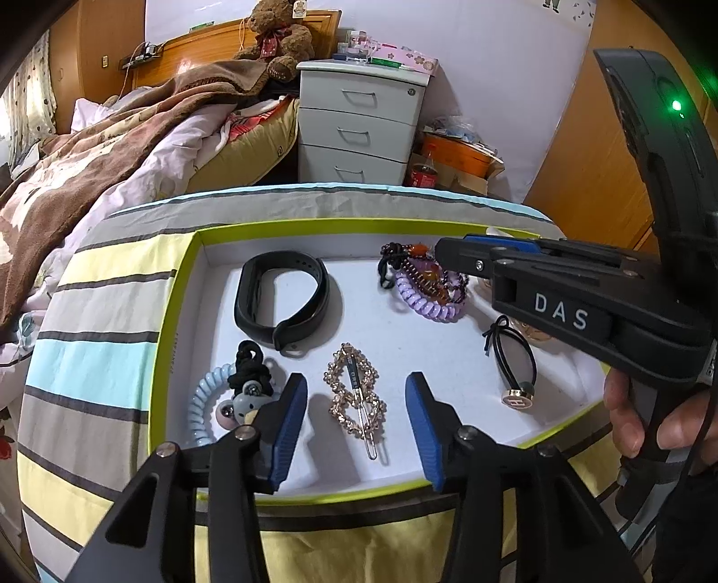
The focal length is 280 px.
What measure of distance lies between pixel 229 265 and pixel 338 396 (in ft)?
0.376

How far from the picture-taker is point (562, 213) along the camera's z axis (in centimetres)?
76.1

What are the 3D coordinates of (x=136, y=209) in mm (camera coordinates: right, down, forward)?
(-235, -106, 212)

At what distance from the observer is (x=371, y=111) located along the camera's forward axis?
27.06 inches

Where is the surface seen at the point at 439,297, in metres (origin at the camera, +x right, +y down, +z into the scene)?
(0.055, -0.008, 0.174)

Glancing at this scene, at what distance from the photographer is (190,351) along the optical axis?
0.438ft

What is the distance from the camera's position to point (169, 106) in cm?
52.9

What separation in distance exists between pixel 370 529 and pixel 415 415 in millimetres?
64

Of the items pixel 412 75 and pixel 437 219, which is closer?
pixel 437 219

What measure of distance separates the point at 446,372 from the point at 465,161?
106.8 centimetres

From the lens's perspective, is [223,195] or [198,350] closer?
[198,350]

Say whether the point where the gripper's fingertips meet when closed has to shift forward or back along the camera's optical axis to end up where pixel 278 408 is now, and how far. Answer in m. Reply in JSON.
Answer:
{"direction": "back", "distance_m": 0.040}

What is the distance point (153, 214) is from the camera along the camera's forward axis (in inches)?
8.16

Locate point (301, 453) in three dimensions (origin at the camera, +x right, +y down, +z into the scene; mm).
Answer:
(-25, 69, 117)

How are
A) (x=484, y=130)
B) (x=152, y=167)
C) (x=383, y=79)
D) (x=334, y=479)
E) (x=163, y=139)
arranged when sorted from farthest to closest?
(x=484, y=130) > (x=383, y=79) > (x=163, y=139) > (x=152, y=167) > (x=334, y=479)

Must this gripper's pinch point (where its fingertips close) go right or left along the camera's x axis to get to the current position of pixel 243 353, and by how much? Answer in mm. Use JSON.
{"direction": "left", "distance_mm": 53}

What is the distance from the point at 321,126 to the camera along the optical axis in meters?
0.758

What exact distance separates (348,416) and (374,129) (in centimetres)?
86.6

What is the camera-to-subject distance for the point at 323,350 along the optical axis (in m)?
0.150

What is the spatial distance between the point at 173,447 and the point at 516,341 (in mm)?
202

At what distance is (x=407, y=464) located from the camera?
11.9cm

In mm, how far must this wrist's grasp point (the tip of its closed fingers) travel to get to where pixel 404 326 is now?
52

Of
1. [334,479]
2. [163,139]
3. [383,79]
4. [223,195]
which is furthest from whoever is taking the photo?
[383,79]

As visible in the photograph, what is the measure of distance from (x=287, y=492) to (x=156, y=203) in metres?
0.288

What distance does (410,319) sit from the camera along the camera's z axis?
0.170m

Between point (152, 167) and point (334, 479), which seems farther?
point (152, 167)

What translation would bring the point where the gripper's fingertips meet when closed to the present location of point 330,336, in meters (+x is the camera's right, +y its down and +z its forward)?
(-0.013, -0.019, 0.025)
